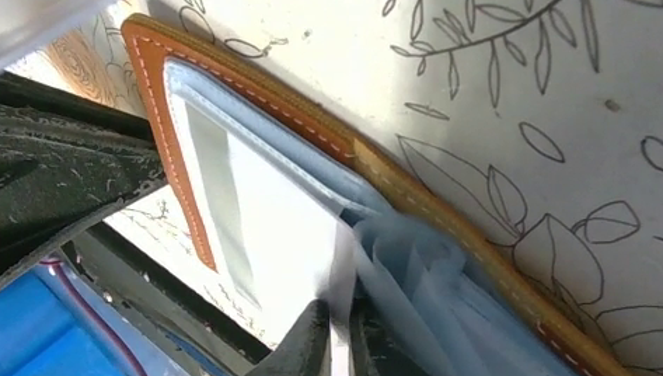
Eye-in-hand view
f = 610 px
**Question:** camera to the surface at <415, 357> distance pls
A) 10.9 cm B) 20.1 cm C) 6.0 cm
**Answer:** A

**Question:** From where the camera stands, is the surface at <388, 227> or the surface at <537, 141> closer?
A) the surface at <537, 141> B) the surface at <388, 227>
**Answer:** A

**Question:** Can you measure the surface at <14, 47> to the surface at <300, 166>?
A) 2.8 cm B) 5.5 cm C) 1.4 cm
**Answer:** B

